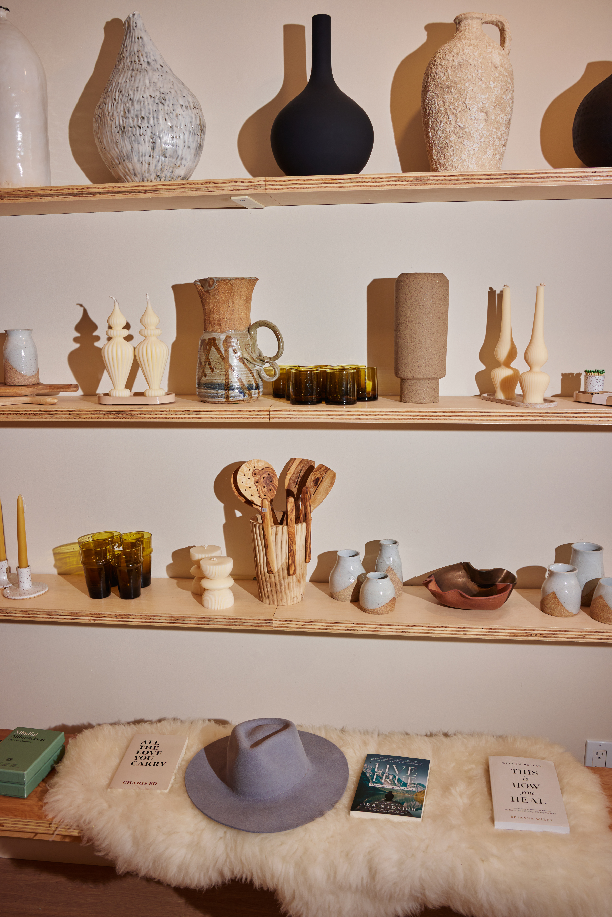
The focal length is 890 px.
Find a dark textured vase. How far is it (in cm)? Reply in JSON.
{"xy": [321, 121], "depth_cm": 198.5}
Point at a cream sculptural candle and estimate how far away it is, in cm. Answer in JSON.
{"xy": [536, 357], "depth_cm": 206.6}
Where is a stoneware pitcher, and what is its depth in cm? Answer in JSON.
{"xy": [469, 97], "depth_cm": 194.4}
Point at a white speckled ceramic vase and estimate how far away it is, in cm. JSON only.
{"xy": [147, 115], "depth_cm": 202.6}
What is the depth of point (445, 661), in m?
2.351
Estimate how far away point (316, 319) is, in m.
2.252
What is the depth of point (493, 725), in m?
2.359
